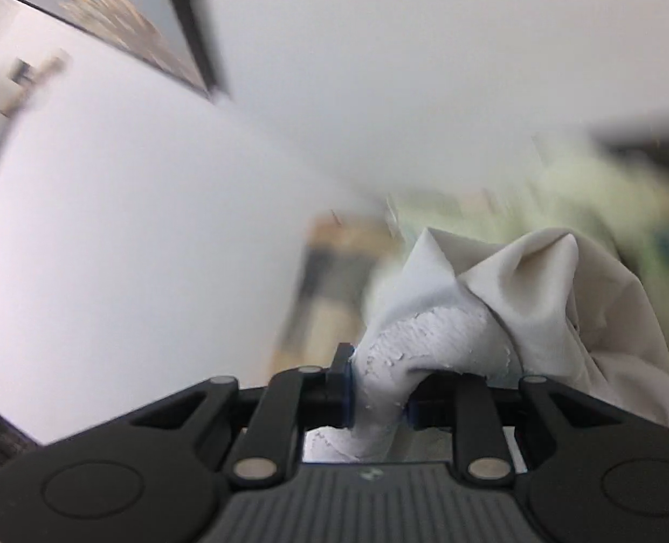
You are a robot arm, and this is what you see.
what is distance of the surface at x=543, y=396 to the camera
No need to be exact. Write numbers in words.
Seventy-seven millimetres.
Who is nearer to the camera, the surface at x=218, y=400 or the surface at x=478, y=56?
The surface at x=218, y=400.
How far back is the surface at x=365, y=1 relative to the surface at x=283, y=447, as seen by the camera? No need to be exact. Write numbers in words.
Two hundred fifty-six millimetres.
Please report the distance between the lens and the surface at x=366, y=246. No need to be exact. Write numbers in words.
One thousand one hundred fifty-three millimetres.
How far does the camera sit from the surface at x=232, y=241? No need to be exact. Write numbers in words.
One thousand two hundred ninety-eight millimetres.
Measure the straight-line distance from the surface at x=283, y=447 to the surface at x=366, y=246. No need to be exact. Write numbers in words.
One thousand ninety-eight millimetres.
